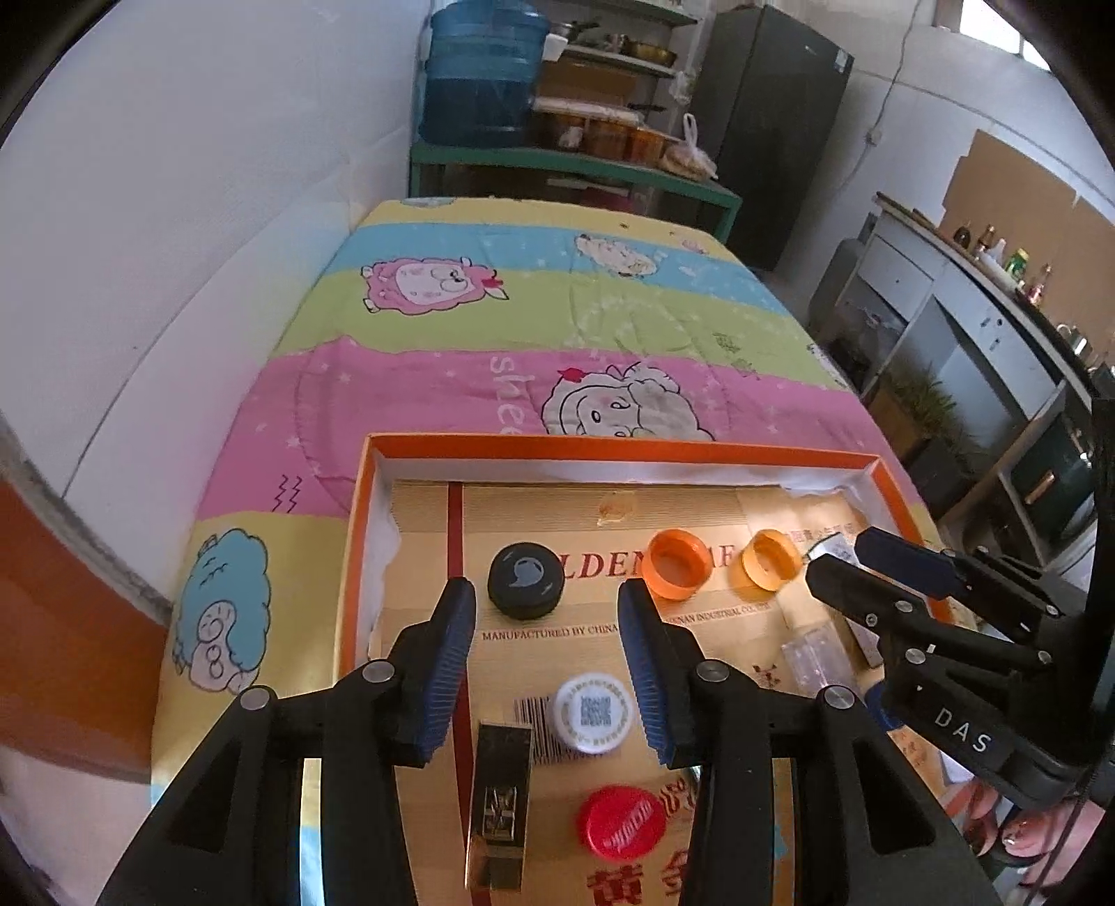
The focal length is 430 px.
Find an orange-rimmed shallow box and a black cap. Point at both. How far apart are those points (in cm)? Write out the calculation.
Orange-rimmed shallow box: at (439, 504), depth ~ 18.5 cm
Black cap: at (524, 577), depth ~ 15.9 cm
Gap across the image ~ 4.7 cm
Depth gap = 18.5 - 15.9 = 2.6 cm
Straight-line distance = sqrt(gap across the image**2 + depth gap**2) = sqrt(4.7**2 + 2.6**2) = 5.4 cm
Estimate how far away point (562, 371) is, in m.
0.260
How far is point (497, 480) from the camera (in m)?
0.194
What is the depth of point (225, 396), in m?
0.192
